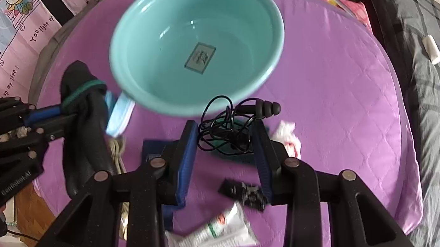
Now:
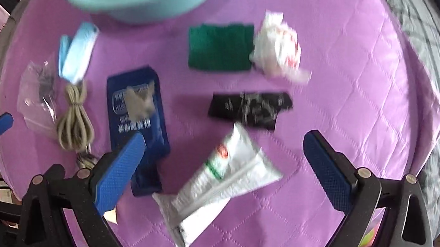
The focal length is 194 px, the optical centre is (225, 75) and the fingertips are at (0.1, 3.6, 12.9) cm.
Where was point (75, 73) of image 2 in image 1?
[116, 130]
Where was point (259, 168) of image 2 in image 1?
[244, 235]
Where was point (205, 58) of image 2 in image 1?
[224, 148]
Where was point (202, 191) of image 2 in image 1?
[201, 242]
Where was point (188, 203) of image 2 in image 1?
[189, 246]
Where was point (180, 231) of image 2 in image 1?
out of view
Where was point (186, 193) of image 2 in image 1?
[190, 239]
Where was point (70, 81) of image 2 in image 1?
[112, 135]
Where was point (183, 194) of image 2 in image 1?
[188, 240]
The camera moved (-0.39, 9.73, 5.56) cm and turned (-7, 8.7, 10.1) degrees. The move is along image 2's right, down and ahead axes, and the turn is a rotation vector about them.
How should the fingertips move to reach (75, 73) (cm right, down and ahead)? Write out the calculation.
Same point in image 1: (116, 130)
Lens distortion: too large to triangulate
Depth ≈ 20.9 cm
Right of the camera ≈ -20.7 cm
Down from the camera ≈ -0.4 cm
Offset = (right, down, depth) - fingertips = (-20.7, -0.4, 20.9) - (0.1, 3.6, 12.9) = (-20.8, -4.0, 8.0) cm
Would the fingertips close on that exact spot? no
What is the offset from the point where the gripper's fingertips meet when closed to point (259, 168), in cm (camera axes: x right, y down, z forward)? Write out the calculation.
Same point in image 1: (244, 235)
Lens distortion: too large to triangulate
Depth ≈ 17.1 cm
Right of the camera ≈ 3.3 cm
Down from the camera ≈ 8.9 cm
Offset = (right, down, depth) - fingertips = (3.3, 8.9, 17.1) - (0.1, 3.6, 12.9) = (3.2, 5.3, 4.2) cm
Would the fingertips close on that exact spot? no
